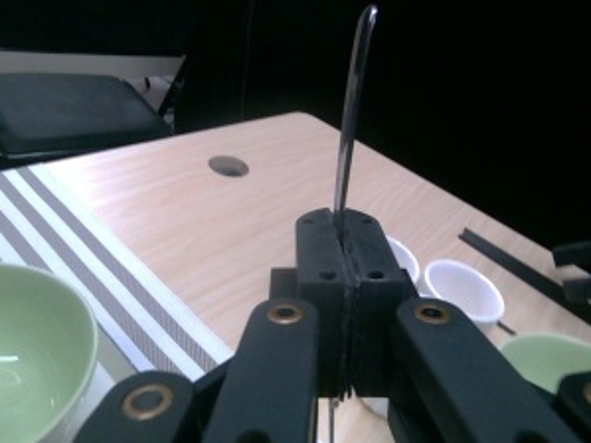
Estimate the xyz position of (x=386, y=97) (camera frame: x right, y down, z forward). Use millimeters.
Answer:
(271, -368, 1273)

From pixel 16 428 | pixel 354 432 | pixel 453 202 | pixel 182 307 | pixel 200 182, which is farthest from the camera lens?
pixel 453 202

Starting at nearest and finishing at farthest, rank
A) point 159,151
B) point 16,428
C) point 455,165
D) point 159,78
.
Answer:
point 16,428 < point 159,151 < point 455,165 < point 159,78

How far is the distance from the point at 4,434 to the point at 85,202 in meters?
0.216

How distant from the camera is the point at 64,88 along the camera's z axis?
106.5cm

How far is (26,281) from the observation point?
0.772 ft

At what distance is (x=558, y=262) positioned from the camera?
494mm

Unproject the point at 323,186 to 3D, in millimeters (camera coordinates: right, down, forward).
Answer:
(35, -43, 537)

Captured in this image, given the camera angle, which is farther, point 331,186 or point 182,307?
point 331,186

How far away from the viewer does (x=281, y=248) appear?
16.46 inches

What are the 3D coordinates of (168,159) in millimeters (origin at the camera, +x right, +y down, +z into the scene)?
(-146, -72, 494)

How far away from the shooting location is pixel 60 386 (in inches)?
9.40

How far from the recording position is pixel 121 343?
289mm

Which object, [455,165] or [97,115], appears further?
[455,165]

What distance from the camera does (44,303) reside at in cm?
23.6

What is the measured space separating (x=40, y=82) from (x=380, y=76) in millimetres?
914

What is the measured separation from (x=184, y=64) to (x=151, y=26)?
0.132m

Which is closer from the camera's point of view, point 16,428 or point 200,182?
point 16,428

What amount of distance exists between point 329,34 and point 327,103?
8.44 inches

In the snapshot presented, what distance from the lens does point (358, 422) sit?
11.40 inches

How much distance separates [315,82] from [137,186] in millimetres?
1105

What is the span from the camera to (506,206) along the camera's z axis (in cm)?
114.6

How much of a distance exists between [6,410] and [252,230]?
0.245m
